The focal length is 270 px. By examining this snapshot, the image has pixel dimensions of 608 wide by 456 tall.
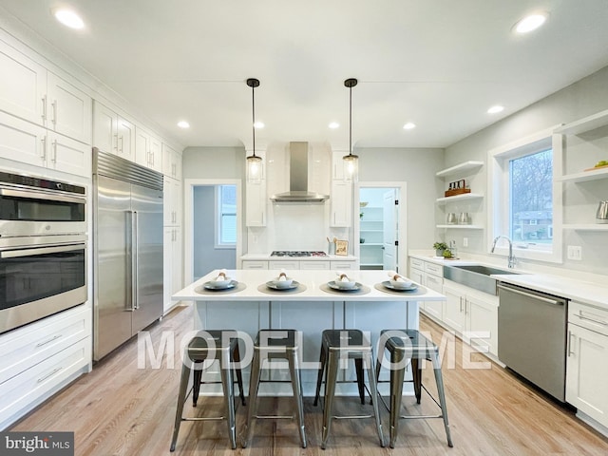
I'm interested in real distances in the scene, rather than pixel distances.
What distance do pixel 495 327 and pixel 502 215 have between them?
1.55 meters

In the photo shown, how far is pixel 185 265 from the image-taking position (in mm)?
4445

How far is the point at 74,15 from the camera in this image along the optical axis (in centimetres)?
168

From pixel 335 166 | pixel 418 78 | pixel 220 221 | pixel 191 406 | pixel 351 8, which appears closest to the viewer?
pixel 351 8

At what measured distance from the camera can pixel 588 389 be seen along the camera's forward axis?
5.83ft

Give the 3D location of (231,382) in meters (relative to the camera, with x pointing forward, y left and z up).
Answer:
(1.63, 0.45, -0.95)

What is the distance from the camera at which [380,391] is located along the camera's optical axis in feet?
6.94

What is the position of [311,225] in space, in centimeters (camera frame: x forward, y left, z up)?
(450, -12, 4)

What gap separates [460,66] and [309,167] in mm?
2593

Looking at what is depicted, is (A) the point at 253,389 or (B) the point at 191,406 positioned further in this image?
(B) the point at 191,406

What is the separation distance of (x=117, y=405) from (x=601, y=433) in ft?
11.0

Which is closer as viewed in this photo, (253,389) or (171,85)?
(253,389)

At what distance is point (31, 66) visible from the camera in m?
1.87

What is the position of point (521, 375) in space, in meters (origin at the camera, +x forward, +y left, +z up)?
(2.37, -1.93, -1.32)

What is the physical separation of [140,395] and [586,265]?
3890 mm

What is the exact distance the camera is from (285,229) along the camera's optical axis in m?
4.50

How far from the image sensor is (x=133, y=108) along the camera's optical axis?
2967 mm

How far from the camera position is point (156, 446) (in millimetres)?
1613

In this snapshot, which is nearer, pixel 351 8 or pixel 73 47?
pixel 351 8

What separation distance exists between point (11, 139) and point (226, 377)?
2059 mm

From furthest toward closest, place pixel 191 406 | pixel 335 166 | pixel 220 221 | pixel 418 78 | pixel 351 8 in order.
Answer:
pixel 220 221
pixel 335 166
pixel 418 78
pixel 191 406
pixel 351 8

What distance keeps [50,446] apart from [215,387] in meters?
0.99

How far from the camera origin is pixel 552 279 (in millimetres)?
2395
